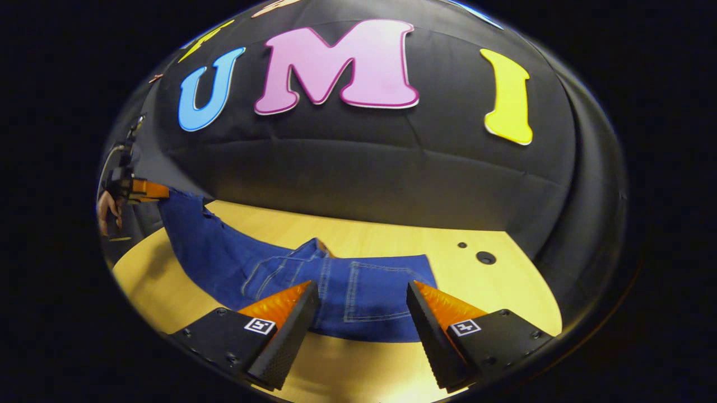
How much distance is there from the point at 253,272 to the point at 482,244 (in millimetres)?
538

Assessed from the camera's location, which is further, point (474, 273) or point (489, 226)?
point (489, 226)

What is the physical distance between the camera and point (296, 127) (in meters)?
0.367

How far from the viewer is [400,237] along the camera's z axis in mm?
449

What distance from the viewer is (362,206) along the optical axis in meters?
0.477

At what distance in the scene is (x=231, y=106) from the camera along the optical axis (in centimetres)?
33.1

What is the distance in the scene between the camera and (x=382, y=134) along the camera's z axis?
1.165 feet

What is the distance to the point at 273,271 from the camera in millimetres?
274

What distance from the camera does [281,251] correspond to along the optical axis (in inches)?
13.10

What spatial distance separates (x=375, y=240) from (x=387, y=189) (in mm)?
145

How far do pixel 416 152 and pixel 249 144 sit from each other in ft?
1.420

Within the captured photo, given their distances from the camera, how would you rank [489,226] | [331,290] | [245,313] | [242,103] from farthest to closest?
[489,226], [242,103], [331,290], [245,313]

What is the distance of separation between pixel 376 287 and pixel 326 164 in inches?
12.73

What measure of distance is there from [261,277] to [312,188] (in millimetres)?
288

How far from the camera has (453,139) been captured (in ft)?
1.087

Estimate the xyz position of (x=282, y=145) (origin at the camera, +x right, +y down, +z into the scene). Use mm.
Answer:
(-193, -171, 397)

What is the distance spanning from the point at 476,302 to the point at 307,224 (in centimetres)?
45.6

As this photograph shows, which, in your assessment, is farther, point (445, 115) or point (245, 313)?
point (445, 115)

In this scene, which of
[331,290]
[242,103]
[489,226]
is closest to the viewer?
[331,290]

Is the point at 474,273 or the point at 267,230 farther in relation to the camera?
the point at 267,230

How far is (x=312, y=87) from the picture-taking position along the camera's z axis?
0.302 m

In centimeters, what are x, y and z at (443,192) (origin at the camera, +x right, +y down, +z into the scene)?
(20.9, -3.7, 41.3)

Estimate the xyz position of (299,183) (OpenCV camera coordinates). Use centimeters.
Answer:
(-16.1, -6.8, 45.8)
